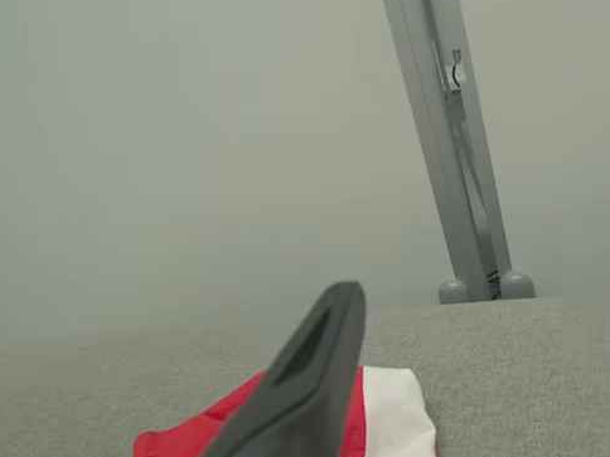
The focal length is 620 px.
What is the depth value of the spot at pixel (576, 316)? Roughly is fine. 358 millimeters
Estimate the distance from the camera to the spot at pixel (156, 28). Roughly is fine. 739 millimeters
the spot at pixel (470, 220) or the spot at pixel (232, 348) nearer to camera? the spot at pixel (232, 348)
